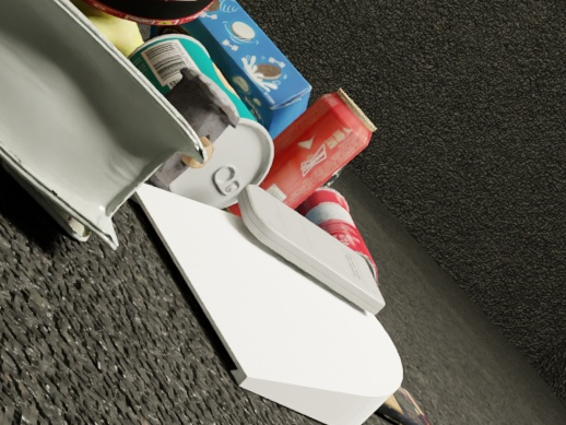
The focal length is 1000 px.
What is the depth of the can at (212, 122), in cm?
92.6
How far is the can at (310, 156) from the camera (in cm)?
100.0
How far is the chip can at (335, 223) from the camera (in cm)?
123.3
